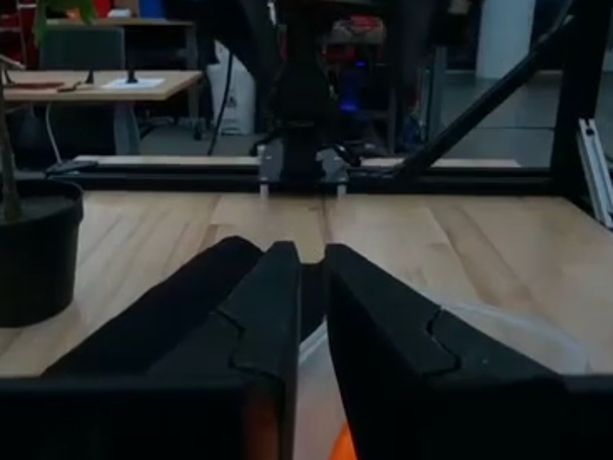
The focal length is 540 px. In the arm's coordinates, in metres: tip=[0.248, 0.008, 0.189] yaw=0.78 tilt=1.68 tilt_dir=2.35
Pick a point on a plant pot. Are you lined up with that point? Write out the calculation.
Plant pot: pixel (14, 256)
Where the gripper would land if it went straight down: below the picture
Offset right in the picture ~ -0.210 m
Offset up in the picture ~ 0.306 m
Picture right, in the arm's axes = (cos(yaw), sin(yaw)) = (cos(0.78), sin(0.78)) = (0.711, 0.703)
Picture up, in the arm's axes = (-sin(yaw), cos(yaw)) = (-0.703, 0.711)
Move = offset right * picture right + offset up * picture up = -0.210 * (0.711, 0.703) + 0.306 * (-0.703, 0.711) = (-0.364, 0.070) m
Goal = tip + move = (0.248, 0.008) + (-0.364, 0.070) = (-0.116, 0.078) m
Length of the move = sqrt((-0.364)**2 + 0.070**2) = 0.371 m
Lined up (within 0.02 m)? 0.371 >= 0.02, so no
